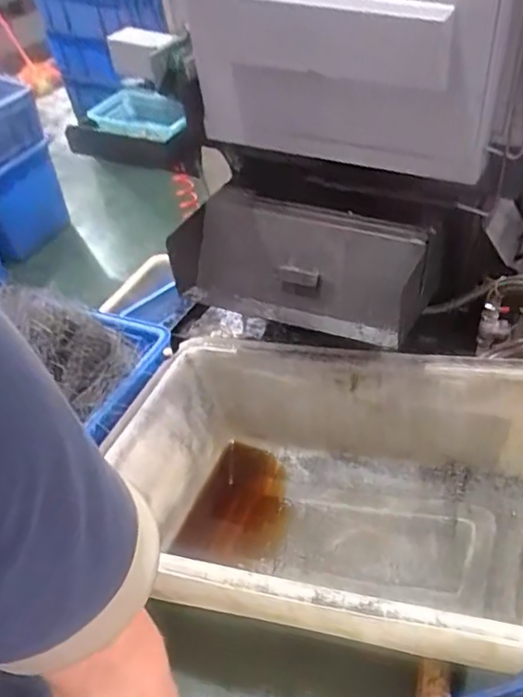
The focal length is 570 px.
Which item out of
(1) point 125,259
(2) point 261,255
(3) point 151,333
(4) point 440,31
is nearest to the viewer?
(4) point 440,31

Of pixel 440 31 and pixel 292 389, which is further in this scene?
pixel 292 389

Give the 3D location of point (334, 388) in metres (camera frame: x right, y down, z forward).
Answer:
(0.201, 0.118, 1.495)

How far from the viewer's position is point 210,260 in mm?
1556

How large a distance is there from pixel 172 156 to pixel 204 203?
117mm

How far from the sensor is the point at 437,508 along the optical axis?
1.372 metres

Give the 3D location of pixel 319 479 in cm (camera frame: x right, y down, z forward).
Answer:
(17.0, 38.3, 158.0)

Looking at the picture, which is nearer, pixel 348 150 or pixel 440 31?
pixel 440 31

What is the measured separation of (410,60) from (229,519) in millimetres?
1121

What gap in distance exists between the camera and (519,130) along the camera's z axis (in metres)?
1.255

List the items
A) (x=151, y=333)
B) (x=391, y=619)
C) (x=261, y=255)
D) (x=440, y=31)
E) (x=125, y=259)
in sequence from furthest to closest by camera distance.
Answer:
(x=125, y=259), (x=151, y=333), (x=261, y=255), (x=440, y=31), (x=391, y=619)

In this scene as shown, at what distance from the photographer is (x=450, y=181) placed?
1.344 meters

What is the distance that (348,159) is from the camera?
1358 millimetres

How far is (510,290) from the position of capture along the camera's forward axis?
1381 millimetres

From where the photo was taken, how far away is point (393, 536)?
53.55 inches

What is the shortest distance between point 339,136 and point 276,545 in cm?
94.4

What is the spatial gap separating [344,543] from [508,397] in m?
0.546

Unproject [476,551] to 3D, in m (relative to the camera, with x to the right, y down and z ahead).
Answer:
(0.521, 0.492, 1.247)

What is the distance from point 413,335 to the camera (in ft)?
5.484

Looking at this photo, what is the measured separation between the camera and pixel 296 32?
1177 mm

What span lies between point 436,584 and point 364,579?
179 mm

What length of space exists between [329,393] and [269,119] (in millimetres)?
614
